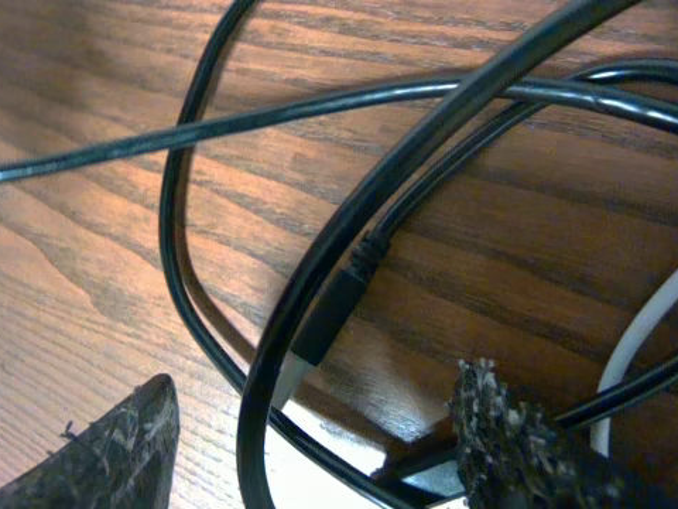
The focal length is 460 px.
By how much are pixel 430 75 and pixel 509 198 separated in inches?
1.29

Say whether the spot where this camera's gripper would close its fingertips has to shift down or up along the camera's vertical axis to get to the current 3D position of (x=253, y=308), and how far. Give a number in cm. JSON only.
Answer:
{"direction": "up", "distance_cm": 2.0}

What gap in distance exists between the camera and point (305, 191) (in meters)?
0.116

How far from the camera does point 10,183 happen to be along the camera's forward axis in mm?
154

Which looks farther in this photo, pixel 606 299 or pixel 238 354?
pixel 238 354

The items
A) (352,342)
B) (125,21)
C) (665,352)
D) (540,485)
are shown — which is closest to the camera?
(540,485)

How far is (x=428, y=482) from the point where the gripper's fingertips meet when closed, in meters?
0.034

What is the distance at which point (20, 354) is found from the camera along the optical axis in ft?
0.505

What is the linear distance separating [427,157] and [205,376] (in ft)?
0.273

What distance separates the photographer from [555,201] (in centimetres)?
9.7

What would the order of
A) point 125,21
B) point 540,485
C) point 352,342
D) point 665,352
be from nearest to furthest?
point 540,485 → point 665,352 → point 352,342 → point 125,21

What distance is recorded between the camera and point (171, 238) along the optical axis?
0.422 ft

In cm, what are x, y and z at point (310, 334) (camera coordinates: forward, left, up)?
(10.9, 0.7, -1.9)

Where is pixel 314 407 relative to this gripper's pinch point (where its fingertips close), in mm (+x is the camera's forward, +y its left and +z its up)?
(21, -1, -4)

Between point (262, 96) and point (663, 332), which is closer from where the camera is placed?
point (663, 332)

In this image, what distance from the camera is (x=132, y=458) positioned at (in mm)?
76

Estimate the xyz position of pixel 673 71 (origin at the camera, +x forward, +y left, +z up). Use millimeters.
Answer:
(88, -61, 34)

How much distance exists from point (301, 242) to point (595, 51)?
74mm

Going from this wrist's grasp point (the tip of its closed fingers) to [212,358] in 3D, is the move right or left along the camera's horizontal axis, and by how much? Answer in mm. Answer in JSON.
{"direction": "left", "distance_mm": 27}

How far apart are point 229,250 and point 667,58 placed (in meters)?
0.104

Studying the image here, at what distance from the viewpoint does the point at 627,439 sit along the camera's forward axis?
0.093 m

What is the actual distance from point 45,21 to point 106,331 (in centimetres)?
10.8

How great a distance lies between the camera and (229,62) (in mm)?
123

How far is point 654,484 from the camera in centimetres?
9.1

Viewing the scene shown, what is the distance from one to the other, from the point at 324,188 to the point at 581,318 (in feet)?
0.206

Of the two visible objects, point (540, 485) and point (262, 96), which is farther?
point (262, 96)

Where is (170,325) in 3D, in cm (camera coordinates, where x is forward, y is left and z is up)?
(13.1, 4.9, -2.1)
